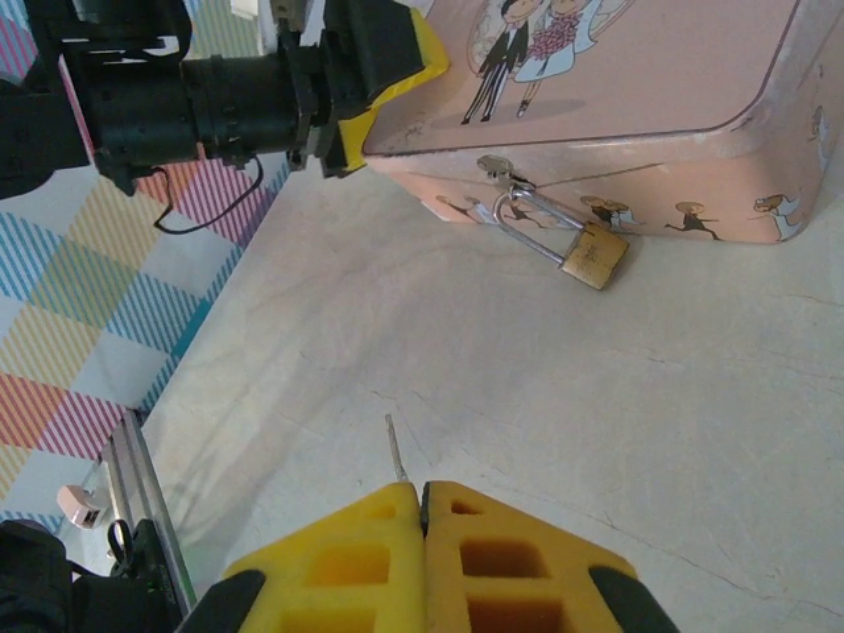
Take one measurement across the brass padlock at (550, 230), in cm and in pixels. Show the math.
Physical span ~ 8.0 cm
Edges: (498, 200), (615, 267)
Apparent span = sqrt((615 - 498)**2 + (267 - 200)**2) = 135 px
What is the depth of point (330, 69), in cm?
27.7
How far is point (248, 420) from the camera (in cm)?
47.3
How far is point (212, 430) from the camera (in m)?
0.511
